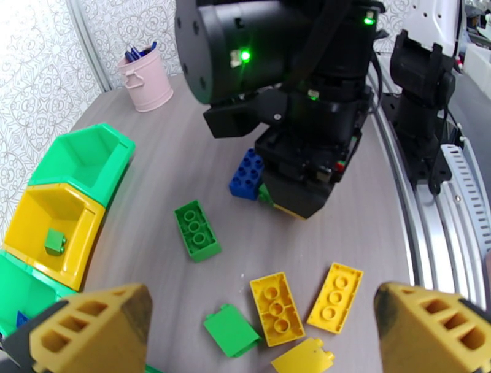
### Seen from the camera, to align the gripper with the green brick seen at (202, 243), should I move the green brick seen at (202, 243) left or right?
right

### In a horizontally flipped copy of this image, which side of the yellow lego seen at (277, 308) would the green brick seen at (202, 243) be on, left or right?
right

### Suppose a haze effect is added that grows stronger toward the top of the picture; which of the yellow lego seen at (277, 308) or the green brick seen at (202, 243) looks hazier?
the green brick

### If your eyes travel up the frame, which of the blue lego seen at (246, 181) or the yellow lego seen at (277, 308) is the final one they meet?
the blue lego

